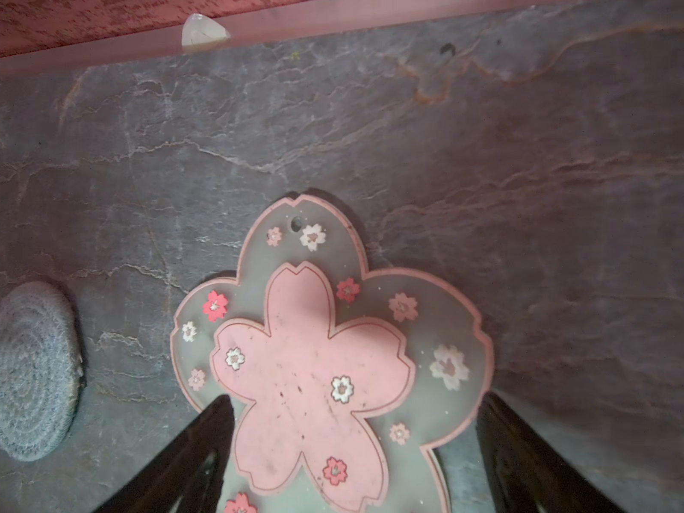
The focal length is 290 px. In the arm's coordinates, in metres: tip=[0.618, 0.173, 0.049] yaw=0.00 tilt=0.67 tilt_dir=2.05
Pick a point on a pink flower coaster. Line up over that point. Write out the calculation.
Pink flower coaster: at (328, 369)
Spot straight below the gripper: (373, 390)
Offset right in the image ≈ -0.020 m
Offset up in the image ≈ 0.006 m
Image right, in the arm's axes = (cos(yaw), sin(yaw)) = (cos(0.00), sin(0.00)) = (1.000, 0.000)
Image up, in the arm's axes = (-sin(yaw), cos(yaw)) = (0.000, 1.000)
Move = offset right * image right + offset up * image up = -0.020 * (1.000, 0.000) + 0.006 * (0.000, 1.000) = (-0.020, 0.006) m
New position = tip + move = (0.618, 0.173) + (-0.020, 0.006) = (0.598, 0.179) m
Length of the move = sqrt((-0.020)^2 + 0.006^2) = 0.021 m
Lined up before the move (within 0.02 m)? 0.021 >= 0.02, so no
